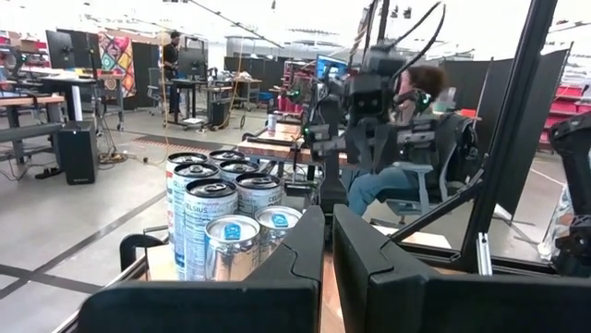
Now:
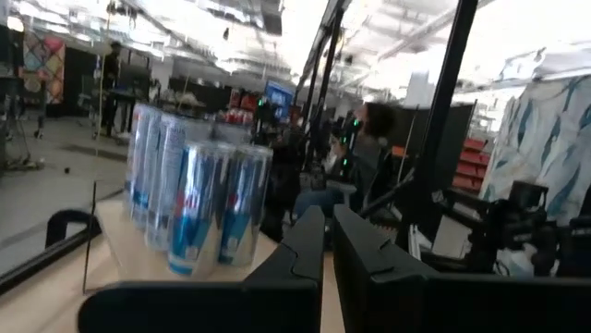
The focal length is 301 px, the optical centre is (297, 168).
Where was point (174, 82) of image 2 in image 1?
[229, 61]
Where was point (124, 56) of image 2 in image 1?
[181, 43]
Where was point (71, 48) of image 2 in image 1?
[137, 42]
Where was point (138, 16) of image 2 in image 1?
[190, 3]
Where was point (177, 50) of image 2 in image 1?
[229, 29]
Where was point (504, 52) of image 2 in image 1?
out of view
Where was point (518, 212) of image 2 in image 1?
out of view
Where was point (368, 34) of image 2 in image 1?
out of view
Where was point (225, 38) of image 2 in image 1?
[273, 9]
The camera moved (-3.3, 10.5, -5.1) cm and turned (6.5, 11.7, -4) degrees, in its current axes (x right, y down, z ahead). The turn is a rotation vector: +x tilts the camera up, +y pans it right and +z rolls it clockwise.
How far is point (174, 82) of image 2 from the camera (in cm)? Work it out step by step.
In image 1: (229, 61)
Lens distortion: small
Without the rotation = (229, 61) rotated by (-6.5, -11.7, 4) degrees = (171, 86)
Parallax in y = 86 - 82 = 4 px, too small to triangulate
Estimated depth ≈ 519.1 cm
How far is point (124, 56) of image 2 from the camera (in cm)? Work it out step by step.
In image 1: (181, 43)
Lens distortion: small
Without the rotation = (181, 43) rotated by (-6.5, -11.7, 4) degrees = (119, 61)
Parallax in x = 119 - 124 = -5 px, too small to triangulate
Estimated depth ≈ 517.0 cm
